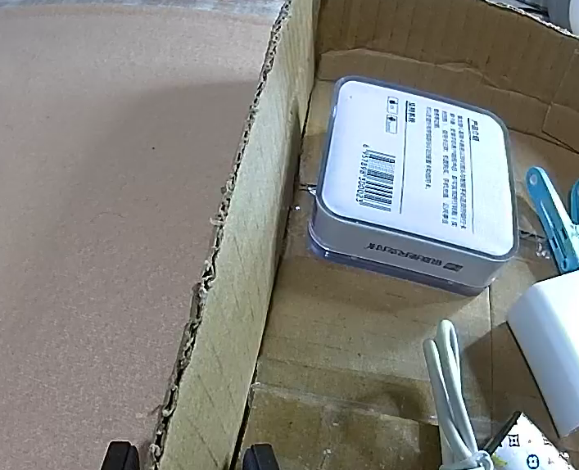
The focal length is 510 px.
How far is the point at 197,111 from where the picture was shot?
22.4 cm

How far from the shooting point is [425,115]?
18.2 centimetres

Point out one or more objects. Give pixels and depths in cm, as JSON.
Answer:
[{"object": "white charger plug", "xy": [577, 354], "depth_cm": 13.6}, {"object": "teal clip", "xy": [565, 224], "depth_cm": 17.9}, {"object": "white case", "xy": [417, 176], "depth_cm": 16.5}]

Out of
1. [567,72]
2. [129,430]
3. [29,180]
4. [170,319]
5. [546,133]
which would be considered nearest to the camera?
[129,430]

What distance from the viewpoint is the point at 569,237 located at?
177mm

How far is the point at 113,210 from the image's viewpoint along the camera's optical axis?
0.18 m

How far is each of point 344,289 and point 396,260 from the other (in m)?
0.02

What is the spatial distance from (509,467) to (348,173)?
0.333 feet

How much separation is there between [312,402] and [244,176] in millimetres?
68

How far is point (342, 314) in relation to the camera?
0.16 metres

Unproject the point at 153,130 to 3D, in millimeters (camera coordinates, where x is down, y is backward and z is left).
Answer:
(-47, -213, 58)

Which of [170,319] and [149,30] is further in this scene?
[149,30]

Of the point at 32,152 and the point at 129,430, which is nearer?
the point at 129,430

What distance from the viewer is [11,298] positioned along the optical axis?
15.2cm

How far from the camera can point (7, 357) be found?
13.8cm

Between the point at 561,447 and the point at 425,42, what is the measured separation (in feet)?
0.59

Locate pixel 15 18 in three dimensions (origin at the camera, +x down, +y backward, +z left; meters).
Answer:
(-0.158, -0.286, 0.175)

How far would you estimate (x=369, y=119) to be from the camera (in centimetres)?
17.8
